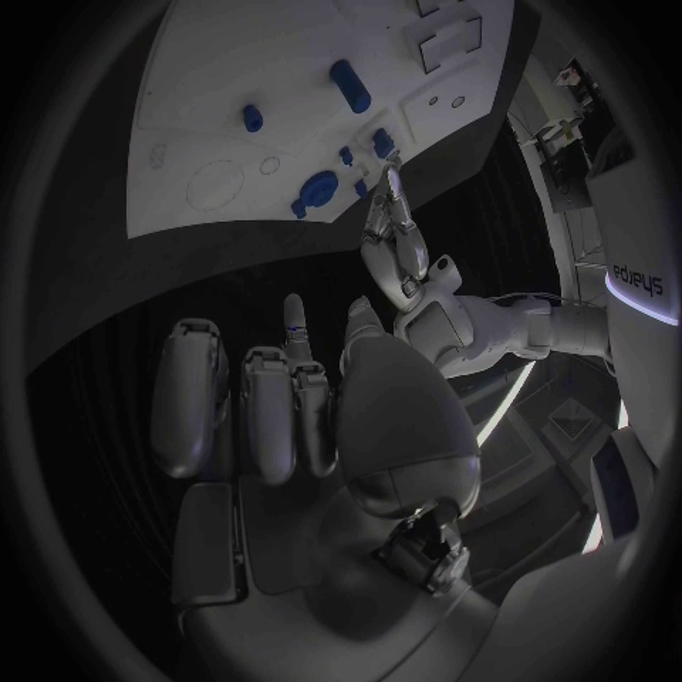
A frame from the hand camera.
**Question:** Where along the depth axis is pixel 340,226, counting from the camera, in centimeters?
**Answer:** 47.6 cm.

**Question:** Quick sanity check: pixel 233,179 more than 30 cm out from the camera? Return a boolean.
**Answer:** False

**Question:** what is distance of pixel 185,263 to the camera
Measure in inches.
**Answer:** 8.9 in.

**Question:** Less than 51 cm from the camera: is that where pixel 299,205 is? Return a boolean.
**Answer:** True

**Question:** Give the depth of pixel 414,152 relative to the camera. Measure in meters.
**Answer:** 0.264 m.

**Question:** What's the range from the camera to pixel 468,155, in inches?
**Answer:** 13.1 in.

